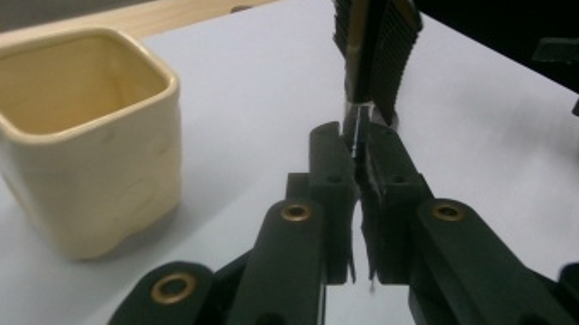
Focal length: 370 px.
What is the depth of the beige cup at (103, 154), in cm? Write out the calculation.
Real size ~ 12.5 cm
Endpoints: (42, 37), (142, 228)
Size in pixels = sqrt((142 - 42)**2 + (228 - 37)**2) = 216 px
Depth = focal length * real size / size in pixels = 370 * 12.5 / 216 = 21.4 cm
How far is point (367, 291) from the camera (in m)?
0.253
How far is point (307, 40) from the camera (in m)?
0.479
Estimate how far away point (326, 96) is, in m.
0.401
